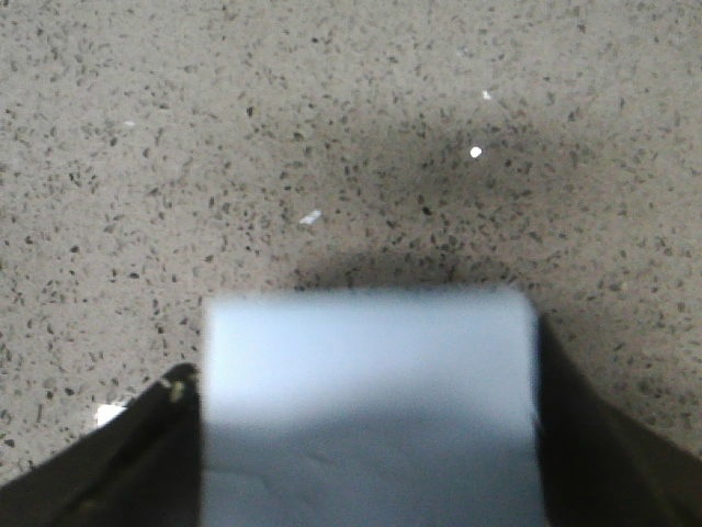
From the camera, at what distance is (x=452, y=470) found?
0.092 metres

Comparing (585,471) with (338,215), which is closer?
(585,471)

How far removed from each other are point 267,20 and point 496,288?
10.6 cm

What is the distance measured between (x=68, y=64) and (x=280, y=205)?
3.06 inches

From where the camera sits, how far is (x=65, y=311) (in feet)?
0.513

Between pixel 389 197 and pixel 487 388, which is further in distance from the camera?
pixel 389 197

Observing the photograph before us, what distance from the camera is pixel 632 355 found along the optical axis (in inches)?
6.07

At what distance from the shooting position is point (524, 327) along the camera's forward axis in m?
0.096

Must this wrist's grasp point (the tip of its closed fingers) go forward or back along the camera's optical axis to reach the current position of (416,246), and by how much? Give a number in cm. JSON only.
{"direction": "forward", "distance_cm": 4.2}

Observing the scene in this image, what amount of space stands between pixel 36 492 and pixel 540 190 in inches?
5.54

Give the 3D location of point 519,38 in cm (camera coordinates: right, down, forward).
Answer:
(5.2, -6.4, 16.5)

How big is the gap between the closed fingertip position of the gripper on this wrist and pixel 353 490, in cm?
2.6

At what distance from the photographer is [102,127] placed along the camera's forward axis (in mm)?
163

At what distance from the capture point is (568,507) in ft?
0.299

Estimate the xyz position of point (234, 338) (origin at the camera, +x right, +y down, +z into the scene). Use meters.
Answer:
(-0.020, 0.016, 0.096)

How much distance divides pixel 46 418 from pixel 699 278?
0.622 feet

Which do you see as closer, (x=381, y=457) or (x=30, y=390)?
(x=381, y=457)

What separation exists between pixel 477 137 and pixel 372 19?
4.9 centimetres

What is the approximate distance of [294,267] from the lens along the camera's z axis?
0.517 ft

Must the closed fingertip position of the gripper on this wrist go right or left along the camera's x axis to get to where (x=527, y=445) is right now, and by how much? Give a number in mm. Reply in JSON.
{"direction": "right", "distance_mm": 28}

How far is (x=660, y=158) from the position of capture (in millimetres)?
161

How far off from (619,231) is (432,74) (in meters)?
0.072

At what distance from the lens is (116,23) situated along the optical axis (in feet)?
0.545

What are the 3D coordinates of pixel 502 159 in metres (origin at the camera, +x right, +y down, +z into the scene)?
(0.046, -0.027, 0.161)

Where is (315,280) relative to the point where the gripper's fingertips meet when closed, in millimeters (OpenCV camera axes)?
(-12, -23, 40)
